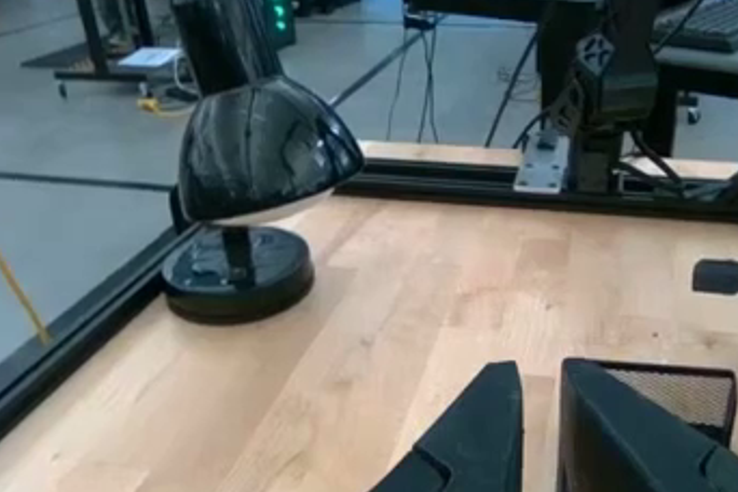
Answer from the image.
What's the horizontal offset of the black lamp at column 240, row 156 from the tool tip in this view?
Answer:
15.8 centimeters left or so.
Does the TCP fall short of the black lamp at column 240, row 156 after 79 centimeters along its heading? Return a boolean.
Answer:
false
